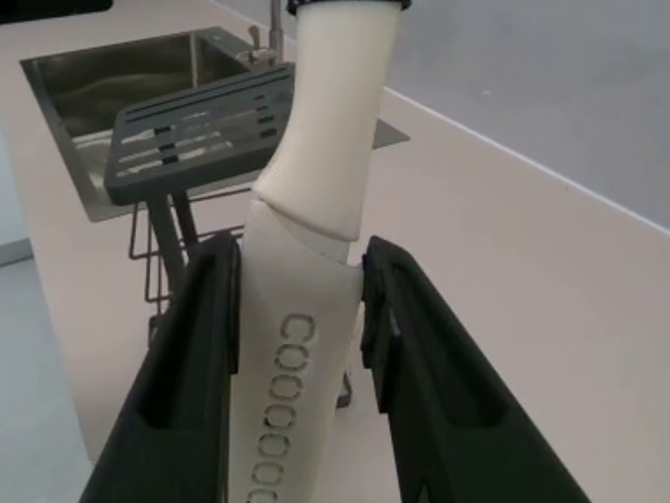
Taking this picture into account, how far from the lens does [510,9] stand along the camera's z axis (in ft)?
2.37

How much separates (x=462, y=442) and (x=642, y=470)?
32.6cm

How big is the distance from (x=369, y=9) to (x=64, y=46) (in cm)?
108.9

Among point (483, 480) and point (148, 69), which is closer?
point (483, 480)

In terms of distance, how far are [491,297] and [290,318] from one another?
14.31 inches

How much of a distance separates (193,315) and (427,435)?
0.138 feet

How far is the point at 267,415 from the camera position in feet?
0.41

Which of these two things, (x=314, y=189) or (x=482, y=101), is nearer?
(x=314, y=189)

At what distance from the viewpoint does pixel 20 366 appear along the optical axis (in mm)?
1342

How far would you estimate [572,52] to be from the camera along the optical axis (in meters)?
0.67

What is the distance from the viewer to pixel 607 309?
17.54 inches

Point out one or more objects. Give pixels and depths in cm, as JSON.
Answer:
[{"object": "knife", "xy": [300, 343], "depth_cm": 11.9}]

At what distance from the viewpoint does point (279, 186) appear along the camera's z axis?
0.11 metres

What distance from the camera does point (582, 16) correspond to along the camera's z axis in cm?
64.6

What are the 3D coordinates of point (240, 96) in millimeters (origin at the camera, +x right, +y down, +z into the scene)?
(-57, -92, 341)

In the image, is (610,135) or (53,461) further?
(53,461)

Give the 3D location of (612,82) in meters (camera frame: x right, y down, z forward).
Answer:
(0.281, -0.173, 0.638)

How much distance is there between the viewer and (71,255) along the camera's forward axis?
510 millimetres
